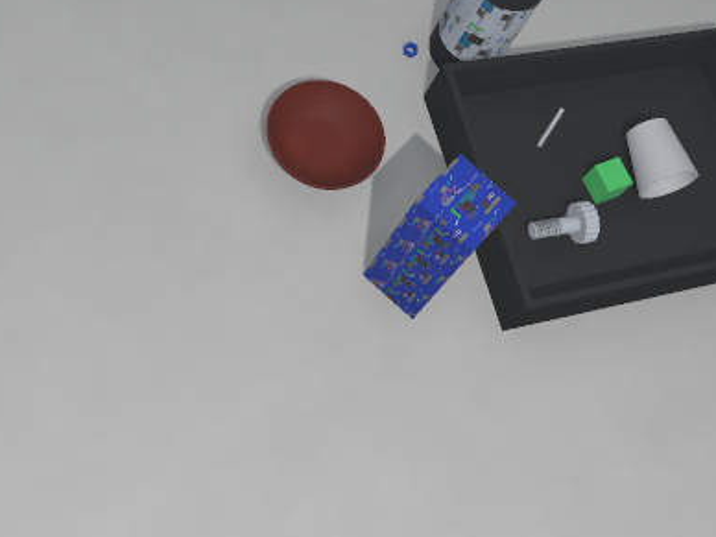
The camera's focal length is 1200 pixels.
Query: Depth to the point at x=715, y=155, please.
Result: 1.50 metres
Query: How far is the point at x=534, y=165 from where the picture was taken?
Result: 1.42 metres
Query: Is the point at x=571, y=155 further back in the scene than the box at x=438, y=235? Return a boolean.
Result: true
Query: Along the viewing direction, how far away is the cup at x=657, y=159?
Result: 1.40 metres
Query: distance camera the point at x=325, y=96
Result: 1.36 metres
